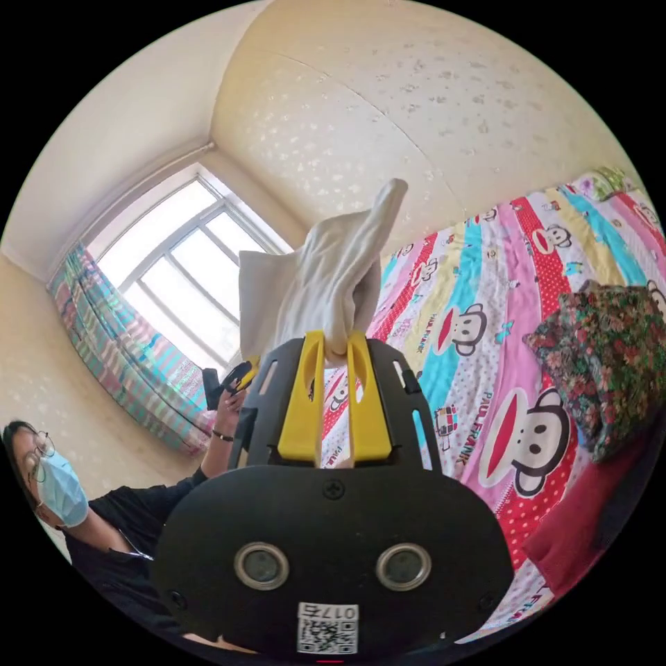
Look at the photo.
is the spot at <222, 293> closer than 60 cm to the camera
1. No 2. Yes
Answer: 1.
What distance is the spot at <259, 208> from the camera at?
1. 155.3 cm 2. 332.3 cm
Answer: 1.
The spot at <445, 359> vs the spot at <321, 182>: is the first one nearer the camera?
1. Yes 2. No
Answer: 1.
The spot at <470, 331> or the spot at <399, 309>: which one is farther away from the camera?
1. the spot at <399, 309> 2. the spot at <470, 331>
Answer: 1.
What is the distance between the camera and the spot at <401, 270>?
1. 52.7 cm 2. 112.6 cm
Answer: 2.
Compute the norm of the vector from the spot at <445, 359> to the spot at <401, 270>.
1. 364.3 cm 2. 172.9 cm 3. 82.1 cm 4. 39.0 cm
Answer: 3.
